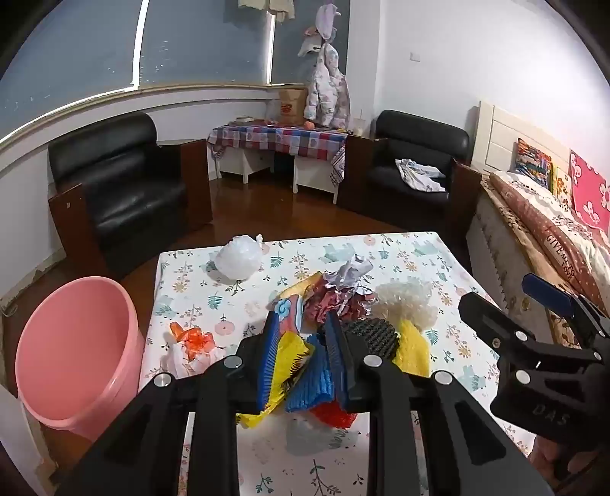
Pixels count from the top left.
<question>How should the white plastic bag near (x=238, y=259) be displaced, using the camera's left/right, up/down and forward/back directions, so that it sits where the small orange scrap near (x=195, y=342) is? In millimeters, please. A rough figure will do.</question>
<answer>left: 18mm / down: 76mm / back: 97mm</answer>
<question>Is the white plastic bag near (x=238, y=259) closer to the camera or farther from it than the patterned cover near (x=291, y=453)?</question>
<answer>farther</answer>
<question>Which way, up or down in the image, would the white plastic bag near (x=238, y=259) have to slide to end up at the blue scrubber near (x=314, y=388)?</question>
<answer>down</answer>
